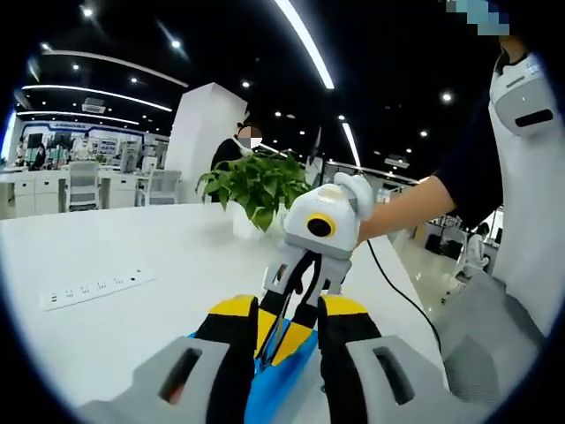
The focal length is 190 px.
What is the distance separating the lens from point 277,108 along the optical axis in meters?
3.943

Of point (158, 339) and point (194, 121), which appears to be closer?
point (158, 339)

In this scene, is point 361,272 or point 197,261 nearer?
point 197,261

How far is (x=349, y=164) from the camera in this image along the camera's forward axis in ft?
17.628

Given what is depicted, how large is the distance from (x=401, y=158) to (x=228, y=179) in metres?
5.777

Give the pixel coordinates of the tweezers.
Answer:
[281, 331]

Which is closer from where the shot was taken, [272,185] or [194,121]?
[272,185]

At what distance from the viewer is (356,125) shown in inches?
159.74

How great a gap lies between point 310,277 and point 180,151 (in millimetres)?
3417

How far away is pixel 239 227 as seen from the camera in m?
0.679

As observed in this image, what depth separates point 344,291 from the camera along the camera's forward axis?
417 millimetres

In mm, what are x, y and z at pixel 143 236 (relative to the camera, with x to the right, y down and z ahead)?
(-446, 75, 453)

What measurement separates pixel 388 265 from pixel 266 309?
2.115ft

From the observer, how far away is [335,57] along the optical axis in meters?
1.983

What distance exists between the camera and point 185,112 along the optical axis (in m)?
2.881

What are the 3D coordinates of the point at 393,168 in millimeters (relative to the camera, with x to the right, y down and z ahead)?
(3391, -1396, 5083)

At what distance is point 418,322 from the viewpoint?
281 millimetres

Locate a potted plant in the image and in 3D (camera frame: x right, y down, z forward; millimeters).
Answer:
(257,185), at (-91, -84, 582)

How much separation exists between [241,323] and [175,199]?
8.784 feet
